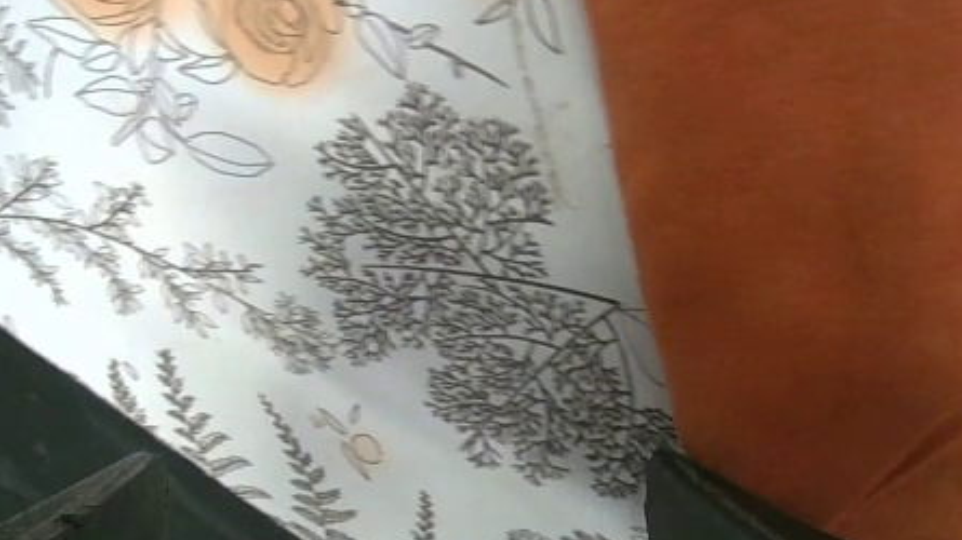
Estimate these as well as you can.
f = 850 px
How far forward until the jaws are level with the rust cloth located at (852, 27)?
Roughly 0.017 meters
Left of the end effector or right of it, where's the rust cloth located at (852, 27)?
Right
